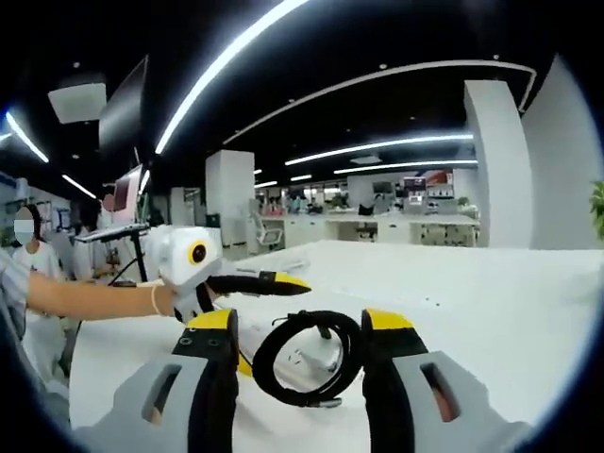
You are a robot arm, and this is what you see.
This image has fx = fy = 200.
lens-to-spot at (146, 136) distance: 300 centimeters.
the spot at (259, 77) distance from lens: 225 centimeters.
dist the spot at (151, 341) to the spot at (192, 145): 517 centimeters.
